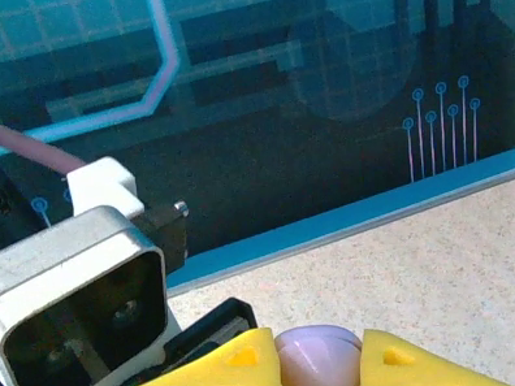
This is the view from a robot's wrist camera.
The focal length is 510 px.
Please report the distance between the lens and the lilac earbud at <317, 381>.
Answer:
0.080 meters.
